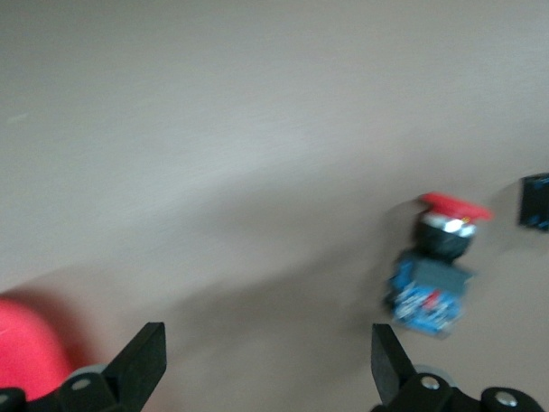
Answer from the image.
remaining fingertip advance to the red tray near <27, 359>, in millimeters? approx. 18 millimeters
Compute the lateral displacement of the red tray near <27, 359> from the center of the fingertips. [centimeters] left by 13 centimeters
